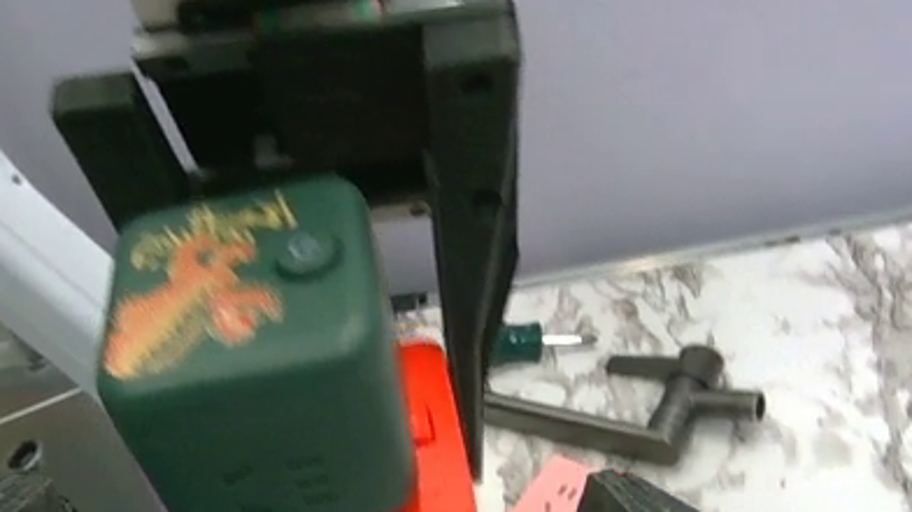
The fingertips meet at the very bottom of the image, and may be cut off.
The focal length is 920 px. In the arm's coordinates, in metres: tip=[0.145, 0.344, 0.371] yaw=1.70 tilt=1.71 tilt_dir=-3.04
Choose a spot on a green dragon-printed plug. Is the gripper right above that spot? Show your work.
Green dragon-printed plug: at (252, 394)
Where the gripper would land: below the picture
Offset right in the picture: about -0.014 m
Offset up in the picture: about 0.025 m
Picture right, in the arm's axes = (cos(yaw), sin(yaw)) = (cos(1.70), sin(1.70)) = (-0.129, 0.992)
Picture up, in the arm's axes = (-sin(yaw), cos(yaw)) = (-0.992, -0.129)
Move = offset right * picture right + offset up * picture up = -0.014 * (-0.129, 0.992) + 0.025 * (-0.992, -0.129) = (-0.023, -0.017) m
New position = tip + move = (0.145, 0.344) + (-0.023, -0.017) = (0.122, 0.327) m
Distance to move = sqrt((-0.023)^2 + (-0.017)^2) = 0.029 m
Lined up (within 0.02 m)? 0.029 >= 0.02, so no
